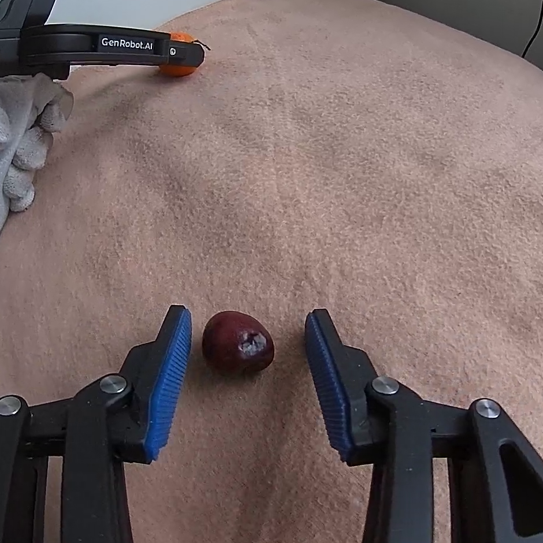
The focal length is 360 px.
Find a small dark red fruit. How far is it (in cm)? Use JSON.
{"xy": [237, 343], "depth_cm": 10.8}
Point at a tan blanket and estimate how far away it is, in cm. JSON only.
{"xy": [356, 158], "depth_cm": 17.4}
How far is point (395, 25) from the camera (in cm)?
25.8
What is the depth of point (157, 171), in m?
0.190
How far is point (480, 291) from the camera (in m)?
0.121
